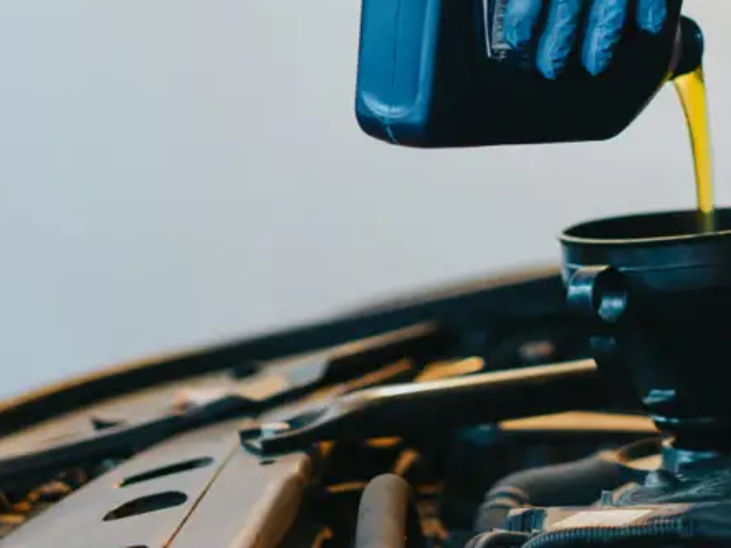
I want to know how far the black oil bottle is from the camera.
Estimated at 110.6 centimeters.

Depth of the black funnel from the viewer?
Somewhere near 104.8 centimeters.

